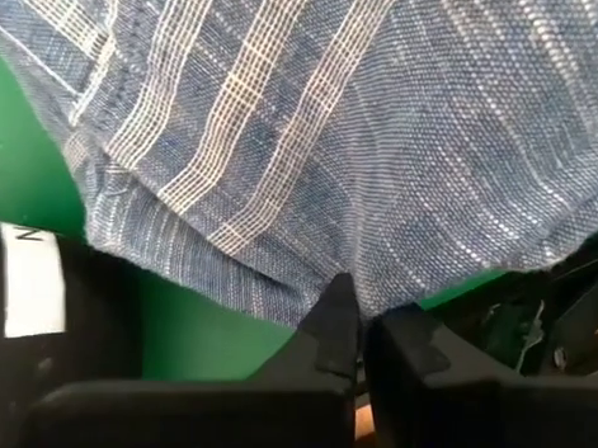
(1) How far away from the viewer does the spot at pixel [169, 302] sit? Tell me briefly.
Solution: Along the camera's viewing axis, the spot at pixel [169, 302] is 7.1 in out.
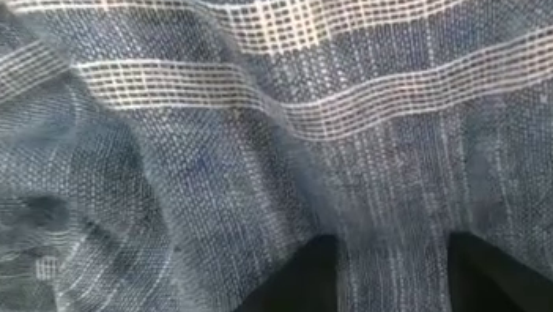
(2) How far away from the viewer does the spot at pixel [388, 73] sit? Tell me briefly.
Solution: Along the camera's viewing axis, the spot at pixel [388, 73] is 3.6 in out.
